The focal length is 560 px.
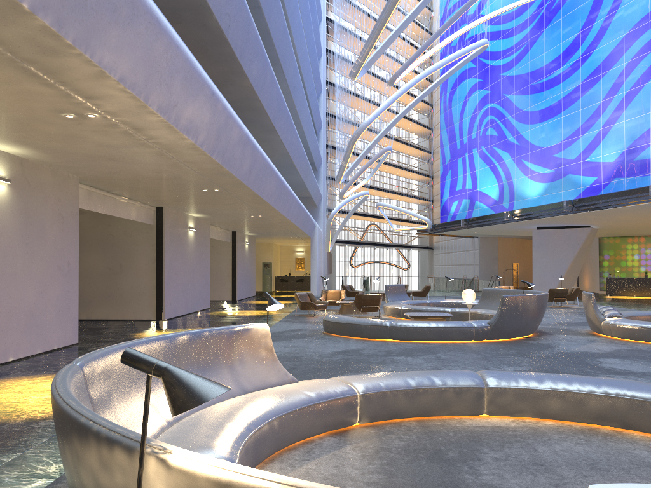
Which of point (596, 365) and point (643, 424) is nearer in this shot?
point (643, 424)

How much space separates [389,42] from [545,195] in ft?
45.5

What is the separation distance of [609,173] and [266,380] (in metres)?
24.9

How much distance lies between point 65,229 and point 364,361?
6465 millimetres

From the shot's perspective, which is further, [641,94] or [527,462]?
[641,94]

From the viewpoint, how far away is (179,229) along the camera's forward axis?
18.5m

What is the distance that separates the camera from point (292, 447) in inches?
190

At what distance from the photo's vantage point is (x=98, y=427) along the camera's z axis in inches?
75.2

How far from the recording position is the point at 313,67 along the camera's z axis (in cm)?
3428

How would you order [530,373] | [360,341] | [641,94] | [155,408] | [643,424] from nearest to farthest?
[155,408]
[643,424]
[530,373]
[360,341]
[641,94]

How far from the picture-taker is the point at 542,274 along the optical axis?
3350 centimetres

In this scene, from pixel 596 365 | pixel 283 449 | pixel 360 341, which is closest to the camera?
pixel 283 449

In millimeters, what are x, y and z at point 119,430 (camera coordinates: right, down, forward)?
(-671, 546, 1840)

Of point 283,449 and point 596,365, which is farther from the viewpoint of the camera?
point 596,365

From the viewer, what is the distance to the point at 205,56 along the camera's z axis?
542 inches

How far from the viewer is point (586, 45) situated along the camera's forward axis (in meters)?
27.2

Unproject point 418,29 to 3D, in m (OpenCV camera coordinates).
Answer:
(9.86, -24.75, 59.63)

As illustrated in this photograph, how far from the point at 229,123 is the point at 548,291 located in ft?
56.8

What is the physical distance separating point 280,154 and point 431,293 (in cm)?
1622

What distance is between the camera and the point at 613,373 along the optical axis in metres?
8.20

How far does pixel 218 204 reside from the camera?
1657cm

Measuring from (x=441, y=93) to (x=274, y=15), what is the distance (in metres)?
28.3

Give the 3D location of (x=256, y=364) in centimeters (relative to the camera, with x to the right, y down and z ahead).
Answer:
(-66, 97, 538)
